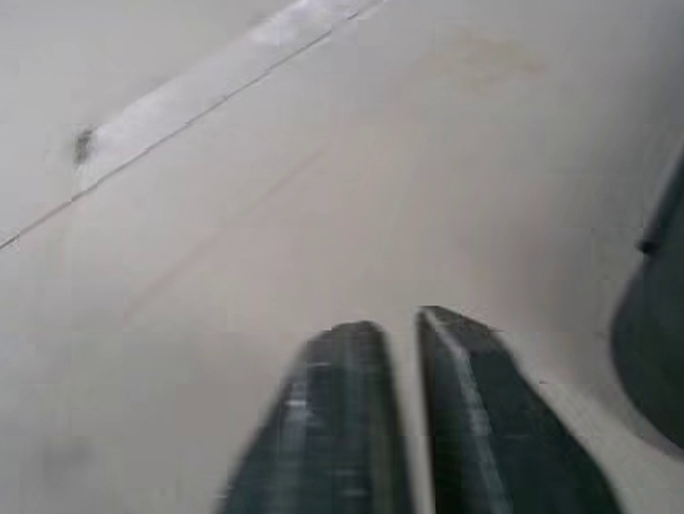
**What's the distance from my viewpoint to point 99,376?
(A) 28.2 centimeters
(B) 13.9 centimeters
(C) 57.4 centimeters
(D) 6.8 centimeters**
B

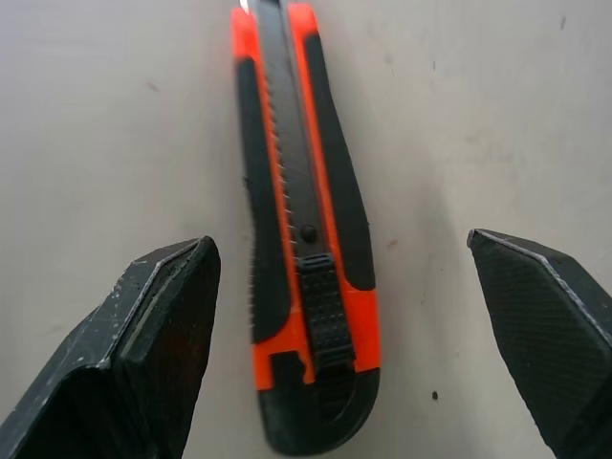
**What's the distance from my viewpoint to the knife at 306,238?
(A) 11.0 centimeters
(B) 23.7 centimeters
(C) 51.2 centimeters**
A

